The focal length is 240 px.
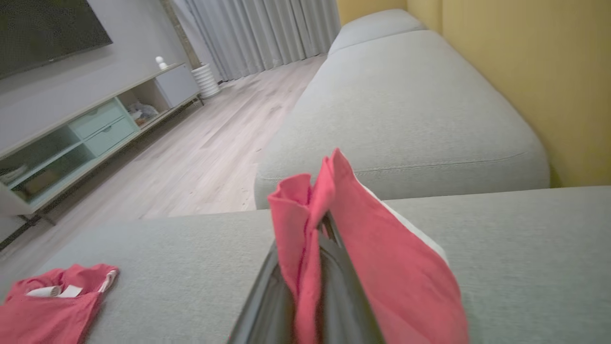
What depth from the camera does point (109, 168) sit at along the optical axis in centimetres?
200.6

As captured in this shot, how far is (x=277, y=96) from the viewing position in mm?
2155

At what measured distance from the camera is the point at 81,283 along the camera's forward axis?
300 millimetres

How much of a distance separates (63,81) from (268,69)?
2.252 metres

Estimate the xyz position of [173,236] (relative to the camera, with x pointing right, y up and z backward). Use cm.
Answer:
(-20.4, -7.0, -36.0)

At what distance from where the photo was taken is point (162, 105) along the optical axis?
2337mm

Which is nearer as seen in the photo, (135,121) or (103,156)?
(103,156)

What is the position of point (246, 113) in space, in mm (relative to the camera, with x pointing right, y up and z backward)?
(-515, 666, -2029)

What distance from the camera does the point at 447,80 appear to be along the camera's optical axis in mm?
561

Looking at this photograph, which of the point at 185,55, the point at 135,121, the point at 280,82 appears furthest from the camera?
the point at 185,55

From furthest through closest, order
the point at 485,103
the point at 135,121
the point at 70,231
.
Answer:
the point at 135,121, the point at 70,231, the point at 485,103

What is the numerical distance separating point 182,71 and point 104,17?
773 mm

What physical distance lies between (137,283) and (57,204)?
225.2cm

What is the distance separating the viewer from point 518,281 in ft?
0.595

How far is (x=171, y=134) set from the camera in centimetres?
221.5

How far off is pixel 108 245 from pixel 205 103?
2.857m

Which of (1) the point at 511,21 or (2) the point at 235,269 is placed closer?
(2) the point at 235,269

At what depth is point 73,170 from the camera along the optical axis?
5.444 feet

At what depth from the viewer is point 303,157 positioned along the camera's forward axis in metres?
0.489

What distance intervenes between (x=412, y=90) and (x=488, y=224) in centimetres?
42.4

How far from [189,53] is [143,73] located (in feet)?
1.969

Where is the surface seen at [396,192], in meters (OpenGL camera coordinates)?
(0.158, -0.003, -0.412)

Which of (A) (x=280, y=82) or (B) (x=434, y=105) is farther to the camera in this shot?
(A) (x=280, y=82)
